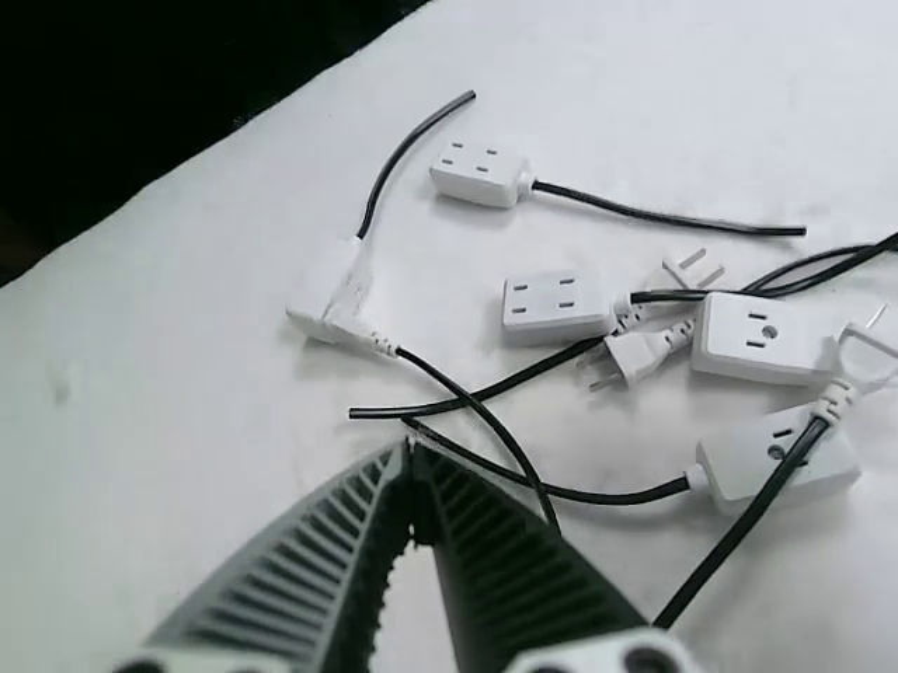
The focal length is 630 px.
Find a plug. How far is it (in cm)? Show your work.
Position in the image: (556, 307)
Edges: (503, 312), (627, 301)
Size in the image = sqrt((627 - 503)^2 + (312 - 301)^2) = 124 px
True size ≈ 5.5 cm
Distance from the camera = focal length * true size / size in the image = 630 * 5.5 / 124 = 27.9 cm
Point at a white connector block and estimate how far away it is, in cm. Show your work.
Position in the image: (479, 174)
Edges: (434, 162), (529, 186)
Size in the image = sqrt((529 - 434)^2 + (186 - 162)^2) = 98 px
True size ≈ 5.4 cm
Distance from the camera = focal length * true size / size in the image = 630 * 5.4 / 98 = 34.7 cm
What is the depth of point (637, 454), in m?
0.262
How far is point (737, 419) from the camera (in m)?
0.257
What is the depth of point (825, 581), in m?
0.223
